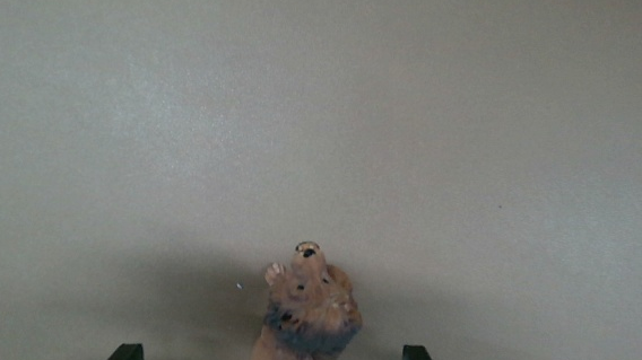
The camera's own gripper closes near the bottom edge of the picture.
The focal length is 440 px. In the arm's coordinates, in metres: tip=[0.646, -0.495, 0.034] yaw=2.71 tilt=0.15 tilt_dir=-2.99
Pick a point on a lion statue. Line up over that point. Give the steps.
Lion statue: at (296, 350)
Going straight down, the gripper lands at: (273, 350)
Gap right in the image ~ 0.008 m
Gap up in the image ~ 0.002 m
Image right, in the arm's axes = (cos(yaw), sin(yaw)) = (cos(2.71), sin(2.71)) = (-0.908, 0.418)
Image up, in the arm's axes = (-sin(yaw), cos(yaw)) = (-0.418, -0.908)
Move = gap right * image right + gap up * image up = 0.008 * (-0.908, 0.418) + 0.002 * (-0.418, -0.908) = (-0.008, 0.002) m
New position = tip + move = (0.646, -0.495) + (-0.008, 0.002) = (0.638, -0.493) m
Distance to move = sqrt((-0.008)**2 + 0.002**2) = 0.008 m
Lined up before the move (within 0.02 m)? 0.008 < 0.02, so yes
